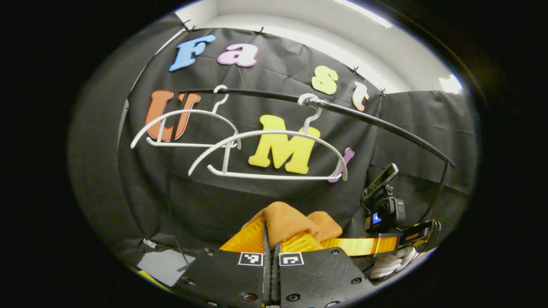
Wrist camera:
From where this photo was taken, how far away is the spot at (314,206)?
Looks like 79.0 cm.
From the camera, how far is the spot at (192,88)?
Close to 50.6 cm.
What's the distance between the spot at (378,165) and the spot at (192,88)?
I get 118.6 cm.
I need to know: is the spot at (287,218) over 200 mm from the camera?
No.
